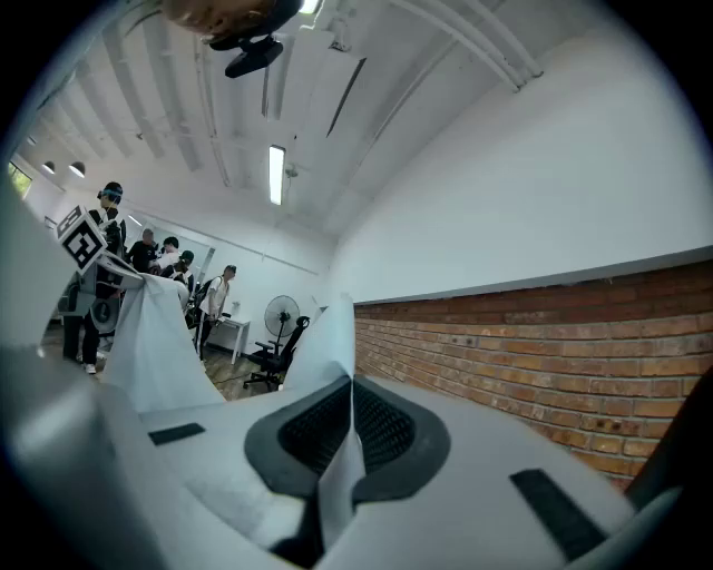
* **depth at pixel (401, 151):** 159 centimeters.
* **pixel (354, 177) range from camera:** 213 centimeters.
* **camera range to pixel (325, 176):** 221 centimeters.
